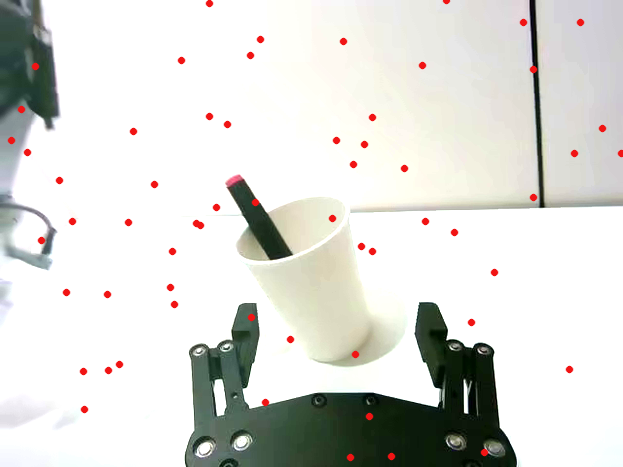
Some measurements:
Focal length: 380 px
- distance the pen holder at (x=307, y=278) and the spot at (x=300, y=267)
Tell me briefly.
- Measured in 3D, the distance from the pen holder at (x=307, y=278) to the spot at (x=300, y=267) is 0.011m.
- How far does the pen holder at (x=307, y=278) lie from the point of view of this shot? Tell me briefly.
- From the lens, the pen holder at (x=307, y=278) is about 0.249m away.
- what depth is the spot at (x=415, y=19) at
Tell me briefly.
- The spot at (x=415, y=19) sits 0.339m from the camera.
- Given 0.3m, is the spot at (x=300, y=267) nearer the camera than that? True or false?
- True
